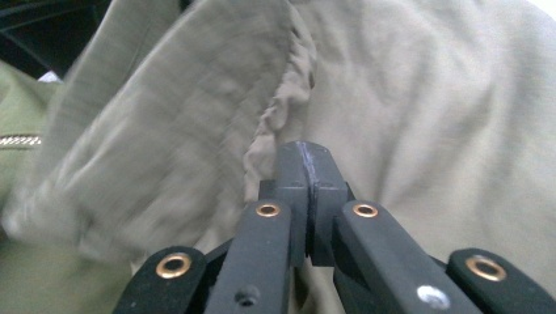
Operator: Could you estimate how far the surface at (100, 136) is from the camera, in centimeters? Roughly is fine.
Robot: Approximately 13 cm.
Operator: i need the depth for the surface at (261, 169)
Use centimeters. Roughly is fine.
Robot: Approximately 17 cm.
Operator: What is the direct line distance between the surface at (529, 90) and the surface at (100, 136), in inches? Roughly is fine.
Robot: Approximately 9 in.
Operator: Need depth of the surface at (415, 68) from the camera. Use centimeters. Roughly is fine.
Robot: Approximately 19 cm.
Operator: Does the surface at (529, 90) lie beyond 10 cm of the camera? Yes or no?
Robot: Yes.
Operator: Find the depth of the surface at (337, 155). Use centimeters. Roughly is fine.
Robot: Approximately 18 cm.
